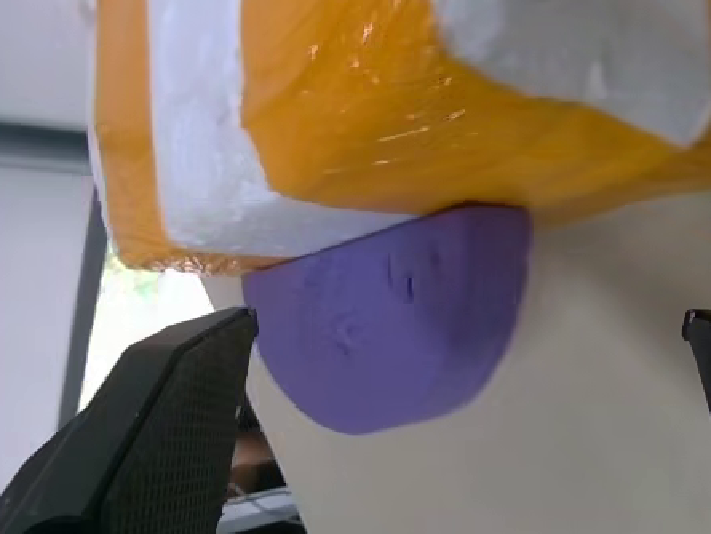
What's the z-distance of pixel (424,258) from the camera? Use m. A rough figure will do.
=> 0.12 m
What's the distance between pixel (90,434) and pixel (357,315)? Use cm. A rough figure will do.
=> 8 cm
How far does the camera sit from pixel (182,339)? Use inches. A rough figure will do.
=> 3 in
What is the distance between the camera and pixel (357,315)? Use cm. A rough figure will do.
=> 14 cm
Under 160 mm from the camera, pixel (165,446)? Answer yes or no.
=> yes
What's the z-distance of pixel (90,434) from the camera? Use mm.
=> 65 mm
